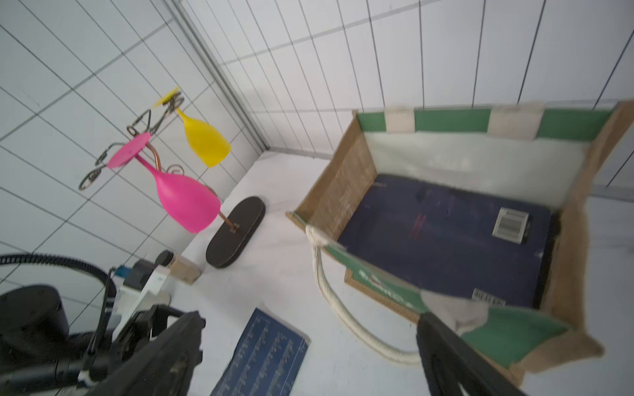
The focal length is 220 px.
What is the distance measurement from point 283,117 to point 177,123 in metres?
0.320

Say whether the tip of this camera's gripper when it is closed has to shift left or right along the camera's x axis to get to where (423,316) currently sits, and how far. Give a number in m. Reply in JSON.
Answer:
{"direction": "right", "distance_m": 0.049}

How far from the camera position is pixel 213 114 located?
747 mm

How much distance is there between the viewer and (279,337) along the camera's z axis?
40.7cm

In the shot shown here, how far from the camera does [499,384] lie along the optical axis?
0.061m

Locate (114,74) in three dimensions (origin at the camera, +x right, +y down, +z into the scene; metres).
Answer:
(-0.474, -0.283, 0.542)

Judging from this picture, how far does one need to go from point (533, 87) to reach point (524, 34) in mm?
75

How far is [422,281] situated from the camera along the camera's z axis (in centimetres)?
25.9

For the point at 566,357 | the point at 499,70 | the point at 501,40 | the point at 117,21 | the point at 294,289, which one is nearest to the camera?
the point at 566,357

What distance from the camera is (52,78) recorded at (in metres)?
0.469

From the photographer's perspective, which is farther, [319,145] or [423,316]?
[319,145]

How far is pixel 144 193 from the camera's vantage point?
0.636m

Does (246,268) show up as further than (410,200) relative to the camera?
Yes

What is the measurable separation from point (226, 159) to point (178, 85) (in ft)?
0.827

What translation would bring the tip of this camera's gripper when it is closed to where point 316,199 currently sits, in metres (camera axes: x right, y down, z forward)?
(0.011, -0.048, 0.198)

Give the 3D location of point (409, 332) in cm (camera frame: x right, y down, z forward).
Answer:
(15.7, 19.5, 34.3)

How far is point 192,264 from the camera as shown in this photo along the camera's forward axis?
608 mm

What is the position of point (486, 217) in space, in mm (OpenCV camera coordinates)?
(220, 23, 273)

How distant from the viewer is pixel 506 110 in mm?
218

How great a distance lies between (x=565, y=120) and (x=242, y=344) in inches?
20.81

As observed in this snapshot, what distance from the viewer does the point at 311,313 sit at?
42.1cm

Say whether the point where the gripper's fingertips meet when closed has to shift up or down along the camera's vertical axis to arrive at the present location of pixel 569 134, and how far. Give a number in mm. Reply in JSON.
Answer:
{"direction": "up", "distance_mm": 104}

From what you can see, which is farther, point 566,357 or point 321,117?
point 321,117

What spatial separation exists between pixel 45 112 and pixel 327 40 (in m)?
0.611

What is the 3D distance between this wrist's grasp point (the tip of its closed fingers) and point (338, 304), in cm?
19.7

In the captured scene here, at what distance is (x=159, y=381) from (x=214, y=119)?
2.609 feet

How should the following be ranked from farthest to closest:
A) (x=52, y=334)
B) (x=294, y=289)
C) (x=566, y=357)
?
(x=294, y=289)
(x=52, y=334)
(x=566, y=357)
